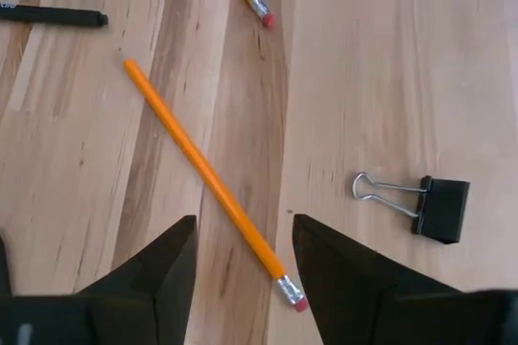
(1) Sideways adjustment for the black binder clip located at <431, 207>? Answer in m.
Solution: Around 0.101 m right.
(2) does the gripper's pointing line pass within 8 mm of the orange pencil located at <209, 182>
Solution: no
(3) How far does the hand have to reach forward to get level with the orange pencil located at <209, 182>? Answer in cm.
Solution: The orange pencil located at <209, 182>: 6.5 cm.
